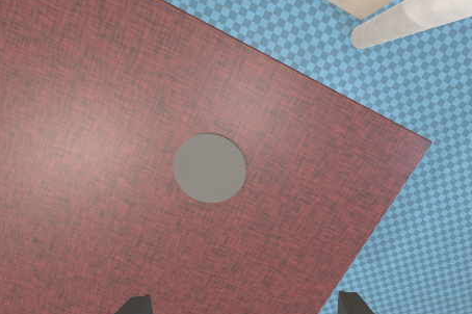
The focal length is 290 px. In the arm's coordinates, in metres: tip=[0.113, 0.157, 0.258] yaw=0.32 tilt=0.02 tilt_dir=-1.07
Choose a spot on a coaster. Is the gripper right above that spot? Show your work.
Coaster: at (209, 167)
Going straight down, the gripper lands at: (259, 146)
Offset right in the picture: about -0.069 m
Offset up in the picture: about -0.028 m
Picture right, in the arm's axes = (cos(yaw), sin(yaw)) = (cos(0.32), sin(0.32)) = (0.949, 0.315)
Picture up, in the arm's axes = (-sin(yaw), cos(yaw)) = (-0.315, 0.949)
Move = offset right * picture right + offset up * picture up = -0.069 * (0.949, 0.315) + (-0.028) * (-0.315, 0.949) = (-0.057, -0.048) m
New position = tip + move = (0.113, 0.157) + (-0.057, -0.048) = (0.056, 0.109) m
Length of the move = sqrt((-0.057)^2 + (-0.048)^2) = 0.075 m
Lined up (within 0.02 m)? 0.075 >= 0.02, so no
